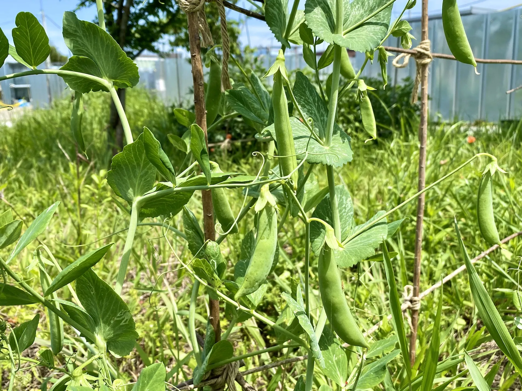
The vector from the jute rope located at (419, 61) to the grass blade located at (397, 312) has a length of 26.9 cm.
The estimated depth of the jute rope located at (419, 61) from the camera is 59.6 cm.
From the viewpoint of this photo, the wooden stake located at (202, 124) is 46.5 cm away.
